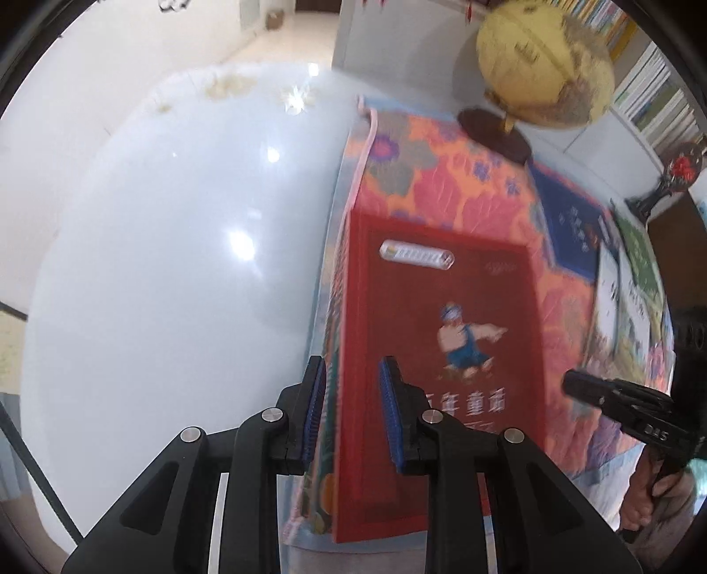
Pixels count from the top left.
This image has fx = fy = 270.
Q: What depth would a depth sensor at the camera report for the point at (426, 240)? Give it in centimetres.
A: I'd estimate 19.1cm.
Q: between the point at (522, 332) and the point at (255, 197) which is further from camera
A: Farther: the point at (255, 197)
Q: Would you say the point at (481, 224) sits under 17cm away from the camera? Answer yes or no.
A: no
